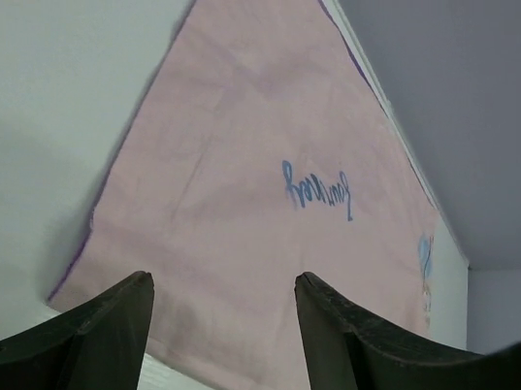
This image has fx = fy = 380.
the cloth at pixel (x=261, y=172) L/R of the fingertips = right
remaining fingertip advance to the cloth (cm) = 15.5
